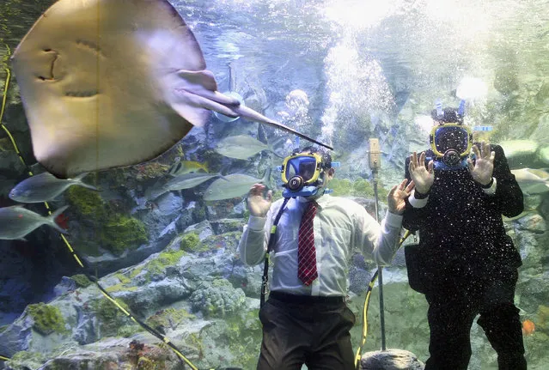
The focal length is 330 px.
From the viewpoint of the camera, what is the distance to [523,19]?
824cm

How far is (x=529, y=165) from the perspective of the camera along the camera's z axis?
24.2ft

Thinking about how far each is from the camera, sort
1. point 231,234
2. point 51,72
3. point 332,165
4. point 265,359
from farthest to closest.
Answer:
point 231,234 → point 332,165 → point 265,359 → point 51,72

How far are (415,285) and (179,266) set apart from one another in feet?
13.9

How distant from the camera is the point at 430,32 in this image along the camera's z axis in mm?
9500

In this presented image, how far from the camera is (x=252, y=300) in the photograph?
577 cm

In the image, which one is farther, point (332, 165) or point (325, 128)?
point (325, 128)

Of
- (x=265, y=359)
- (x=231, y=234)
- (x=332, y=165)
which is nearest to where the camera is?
(x=265, y=359)

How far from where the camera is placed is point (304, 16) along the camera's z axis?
347 inches

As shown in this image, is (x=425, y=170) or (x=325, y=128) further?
(x=325, y=128)

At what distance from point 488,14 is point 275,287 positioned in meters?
9.16

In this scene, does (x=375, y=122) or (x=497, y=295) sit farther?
(x=375, y=122)

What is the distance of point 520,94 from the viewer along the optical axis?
1015 cm

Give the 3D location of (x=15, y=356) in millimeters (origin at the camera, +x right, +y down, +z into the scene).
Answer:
(-3411, 2259, 4352)

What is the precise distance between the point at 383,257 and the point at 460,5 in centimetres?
796

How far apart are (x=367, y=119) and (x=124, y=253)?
8061 millimetres

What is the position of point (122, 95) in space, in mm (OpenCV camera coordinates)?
(-749, -440, 1630)

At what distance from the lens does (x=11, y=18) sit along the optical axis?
19.9 feet

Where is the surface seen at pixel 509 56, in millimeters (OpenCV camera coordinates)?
(7446, -4091, 10508)

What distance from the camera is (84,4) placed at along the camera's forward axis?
1.55 m

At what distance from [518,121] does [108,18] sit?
1069 cm

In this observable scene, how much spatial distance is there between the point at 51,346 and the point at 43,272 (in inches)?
129

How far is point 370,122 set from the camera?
418 inches
